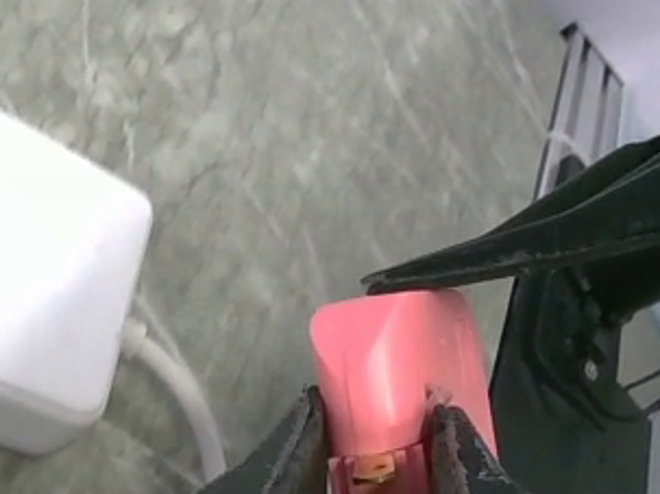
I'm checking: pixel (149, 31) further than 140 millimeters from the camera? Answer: Yes.
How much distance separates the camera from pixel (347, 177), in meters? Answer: 0.390 meters.
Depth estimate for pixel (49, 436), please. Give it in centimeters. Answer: 21.9 centimeters.
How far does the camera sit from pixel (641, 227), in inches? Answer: 5.5 inches.
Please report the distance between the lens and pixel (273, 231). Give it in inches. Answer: 13.4 inches.
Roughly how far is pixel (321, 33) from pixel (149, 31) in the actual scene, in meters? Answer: 0.109 meters.
